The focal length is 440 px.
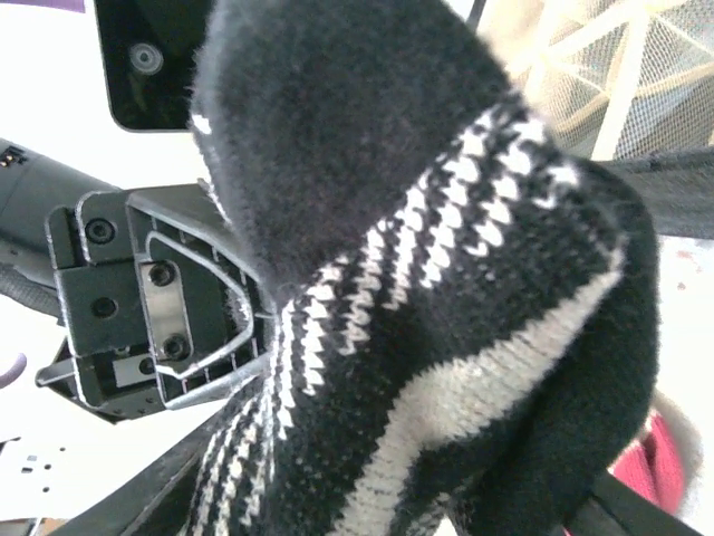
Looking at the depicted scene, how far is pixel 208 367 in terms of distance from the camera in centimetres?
11.6

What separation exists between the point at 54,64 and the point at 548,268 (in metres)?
0.768

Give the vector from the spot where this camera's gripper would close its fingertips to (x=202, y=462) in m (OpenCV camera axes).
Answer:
(-0.027, -0.004, -0.026)

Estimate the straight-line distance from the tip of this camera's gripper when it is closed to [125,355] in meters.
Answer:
0.093

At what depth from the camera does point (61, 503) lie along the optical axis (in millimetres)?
365

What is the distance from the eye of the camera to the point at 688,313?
0.723 ft

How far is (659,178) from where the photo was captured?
0.528ft

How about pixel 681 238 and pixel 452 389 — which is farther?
pixel 681 238

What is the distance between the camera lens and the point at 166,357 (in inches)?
4.88

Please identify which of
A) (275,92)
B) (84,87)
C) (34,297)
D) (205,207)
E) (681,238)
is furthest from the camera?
(84,87)

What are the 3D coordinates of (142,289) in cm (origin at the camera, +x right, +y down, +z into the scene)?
(-6.2, 0.6, 12.3)

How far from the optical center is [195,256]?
0.110 metres

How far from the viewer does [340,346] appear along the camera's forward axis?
52 millimetres

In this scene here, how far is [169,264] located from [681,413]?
240mm

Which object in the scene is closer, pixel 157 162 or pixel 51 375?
pixel 51 375

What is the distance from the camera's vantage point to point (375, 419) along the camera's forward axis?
54mm

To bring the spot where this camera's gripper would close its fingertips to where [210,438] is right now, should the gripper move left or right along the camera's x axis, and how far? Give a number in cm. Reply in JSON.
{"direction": "left", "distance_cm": 2.7}

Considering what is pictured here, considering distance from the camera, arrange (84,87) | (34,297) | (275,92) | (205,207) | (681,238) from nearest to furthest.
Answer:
(275,92) → (205,207) → (34,297) → (681,238) → (84,87)

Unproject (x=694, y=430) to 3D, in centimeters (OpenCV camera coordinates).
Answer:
(15.8, 7.7, 20.5)

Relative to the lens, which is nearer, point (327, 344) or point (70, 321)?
point (327, 344)

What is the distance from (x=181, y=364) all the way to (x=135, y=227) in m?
0.041

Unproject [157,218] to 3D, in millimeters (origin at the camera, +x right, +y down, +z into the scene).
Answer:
(-54, -13, 115)

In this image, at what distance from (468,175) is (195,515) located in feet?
0.207

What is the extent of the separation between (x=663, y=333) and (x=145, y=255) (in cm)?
24.9

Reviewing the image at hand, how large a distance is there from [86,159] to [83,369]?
24.42 inches

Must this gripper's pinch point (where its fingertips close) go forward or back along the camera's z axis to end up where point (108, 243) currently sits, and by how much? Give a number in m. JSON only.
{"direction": "forward", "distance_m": 0.033}

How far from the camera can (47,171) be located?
18.9 centimetres
